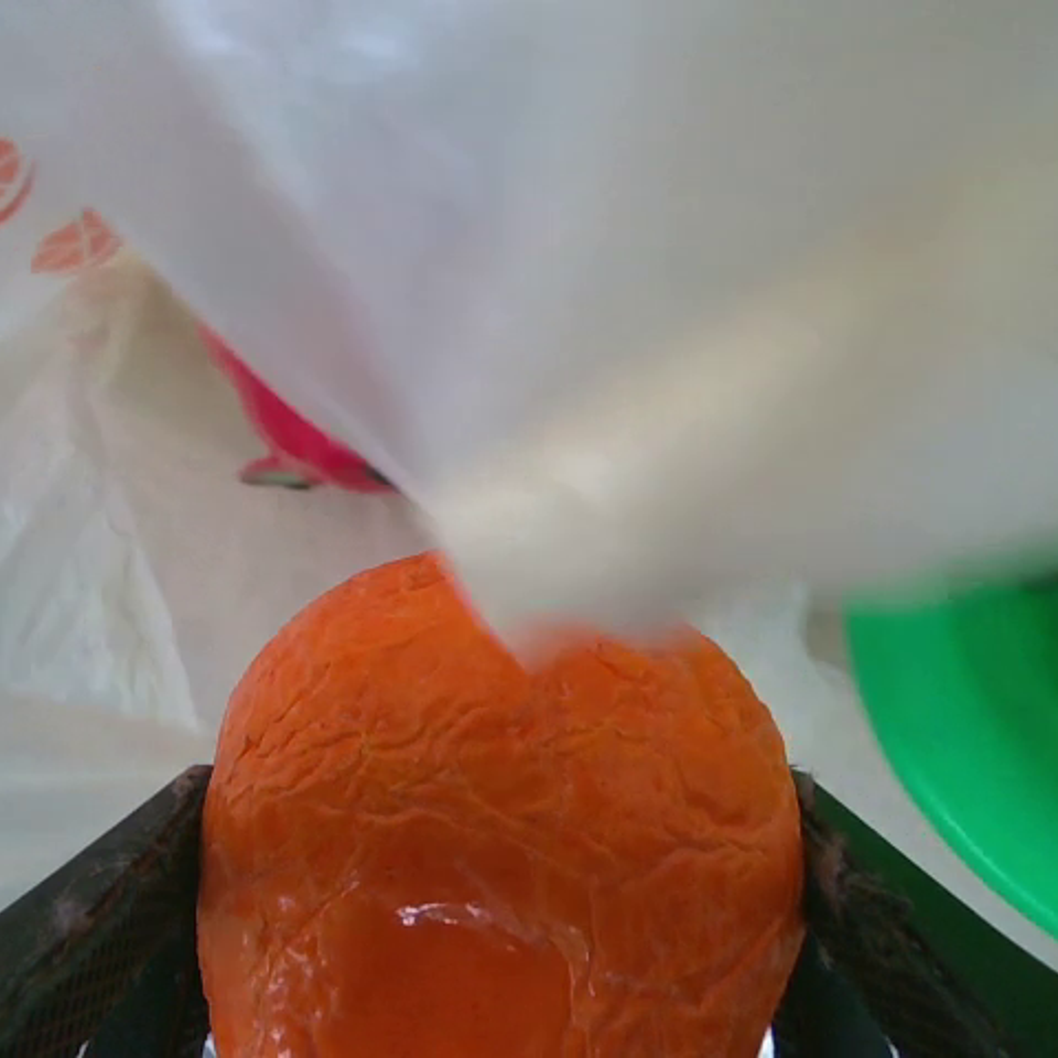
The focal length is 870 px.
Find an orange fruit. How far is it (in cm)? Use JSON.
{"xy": [472, 858], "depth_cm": 7.5}
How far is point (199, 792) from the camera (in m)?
0.089
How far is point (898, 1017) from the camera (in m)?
0.068
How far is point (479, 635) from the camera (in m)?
0.087
